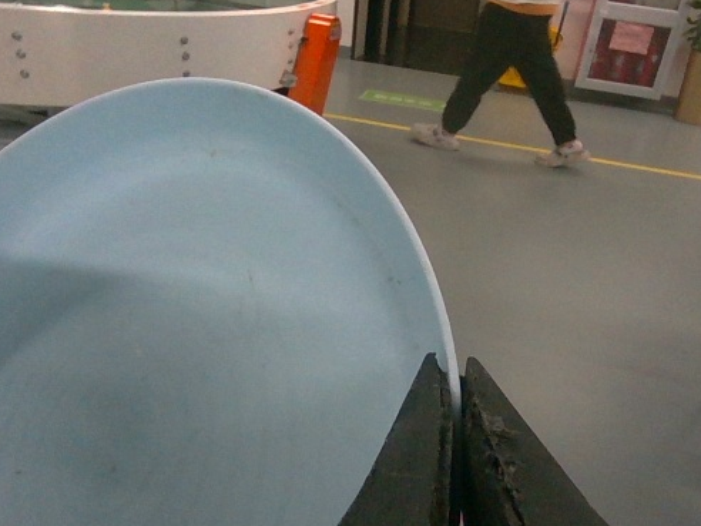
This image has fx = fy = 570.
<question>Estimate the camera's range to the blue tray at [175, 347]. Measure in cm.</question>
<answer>approximately 14.6 cm</answer>
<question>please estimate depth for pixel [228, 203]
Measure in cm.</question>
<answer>approximately 14.9 cm</answer>
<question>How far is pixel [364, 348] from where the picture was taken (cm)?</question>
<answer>approximately 12.3 cm</answer>
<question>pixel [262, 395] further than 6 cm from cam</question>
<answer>yes</answer>
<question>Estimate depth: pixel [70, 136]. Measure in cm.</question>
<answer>approximately 16.0 cm</answer>
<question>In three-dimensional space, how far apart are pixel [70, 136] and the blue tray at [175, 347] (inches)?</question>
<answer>approximately 2.6 in</answer>
